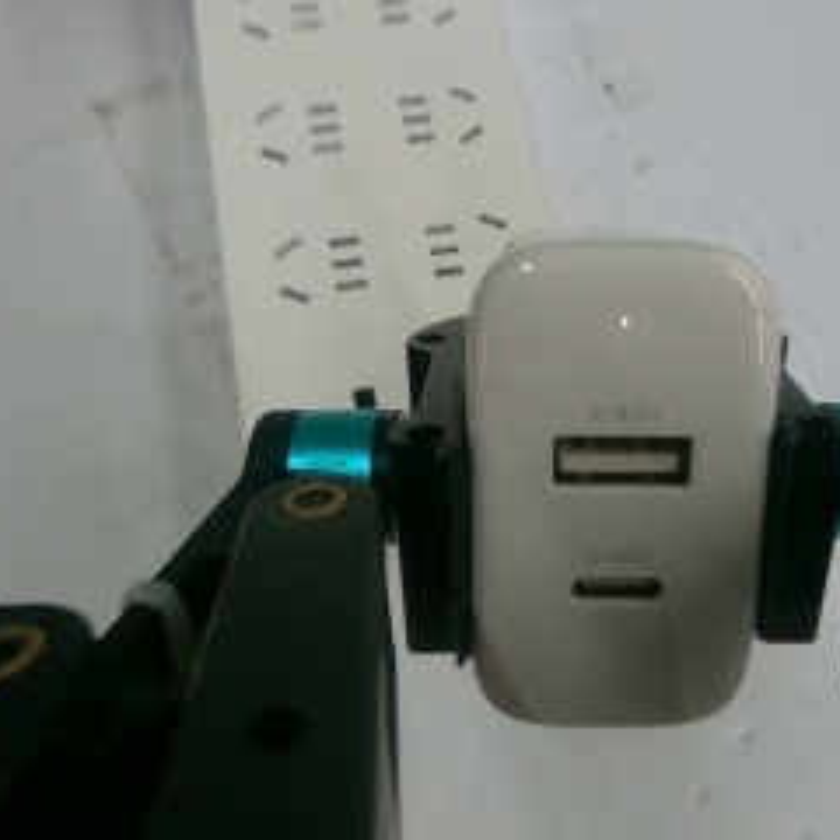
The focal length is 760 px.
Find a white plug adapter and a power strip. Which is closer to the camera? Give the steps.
White plug adapter: pixel (624, 327), depth ≈ 8.7 cm
Power strip: pixel (372, 145), depth ≈ 20.8 cm
Depths: 8.7 < 20.8
Closer: white plug adapter
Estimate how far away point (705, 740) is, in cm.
19.9
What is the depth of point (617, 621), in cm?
9.5
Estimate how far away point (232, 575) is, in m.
0.066
